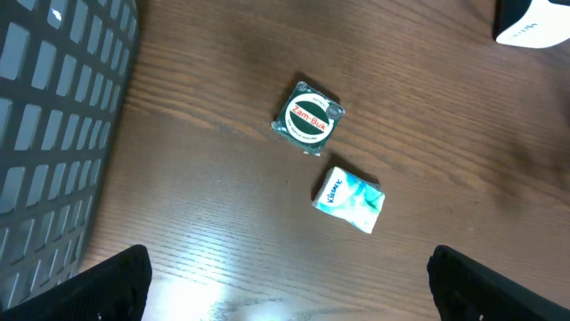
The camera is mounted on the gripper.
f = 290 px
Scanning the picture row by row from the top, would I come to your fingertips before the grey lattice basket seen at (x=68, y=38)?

no

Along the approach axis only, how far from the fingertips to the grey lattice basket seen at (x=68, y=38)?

12.0 cm

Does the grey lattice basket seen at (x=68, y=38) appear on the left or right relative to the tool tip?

left

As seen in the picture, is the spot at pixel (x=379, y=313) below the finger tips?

yes

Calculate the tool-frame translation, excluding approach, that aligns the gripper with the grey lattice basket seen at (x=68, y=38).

left by 13.4 cm, then up by 6.2 cm

